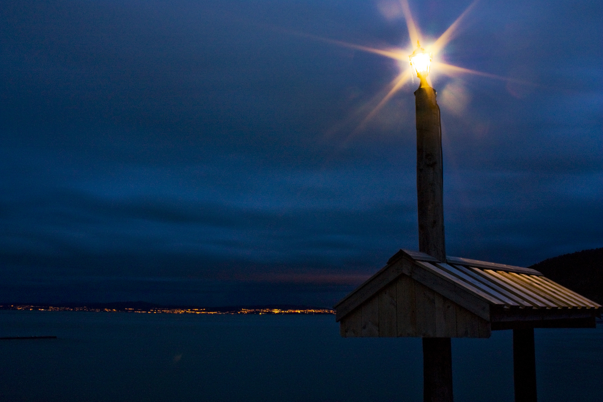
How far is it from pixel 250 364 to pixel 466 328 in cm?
6726

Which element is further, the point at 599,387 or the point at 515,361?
the point at 599,387

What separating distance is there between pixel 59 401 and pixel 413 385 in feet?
101

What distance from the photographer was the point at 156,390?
47.8 metres

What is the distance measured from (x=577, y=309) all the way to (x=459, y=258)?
2085mm

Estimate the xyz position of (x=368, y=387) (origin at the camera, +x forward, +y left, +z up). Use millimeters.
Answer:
(51125, -6160, -17080)

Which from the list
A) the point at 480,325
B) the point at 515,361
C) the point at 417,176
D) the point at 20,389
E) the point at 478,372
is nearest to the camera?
the point at 480,325

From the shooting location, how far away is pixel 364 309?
283 inches

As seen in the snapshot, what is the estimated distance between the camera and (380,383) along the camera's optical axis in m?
53.4

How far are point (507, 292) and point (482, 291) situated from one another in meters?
0.81

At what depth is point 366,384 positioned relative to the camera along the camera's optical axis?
5297cm

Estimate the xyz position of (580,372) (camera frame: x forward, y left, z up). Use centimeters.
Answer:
(6147, -3079, -1889)

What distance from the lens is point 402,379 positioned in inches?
2219

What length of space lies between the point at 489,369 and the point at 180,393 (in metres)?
37.3

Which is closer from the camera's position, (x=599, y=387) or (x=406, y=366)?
(x=599, y=387)

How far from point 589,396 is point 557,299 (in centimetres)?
4333

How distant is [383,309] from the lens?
700cm

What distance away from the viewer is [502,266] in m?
9.09

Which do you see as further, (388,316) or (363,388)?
(363,388)

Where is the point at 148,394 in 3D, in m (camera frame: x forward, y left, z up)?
(45.44, 12.48, -15.79)

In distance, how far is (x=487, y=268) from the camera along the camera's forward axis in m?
8.45

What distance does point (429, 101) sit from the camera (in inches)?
311

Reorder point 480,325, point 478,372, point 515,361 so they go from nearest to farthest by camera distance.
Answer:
point 480,325, point 515,361, point 478,372
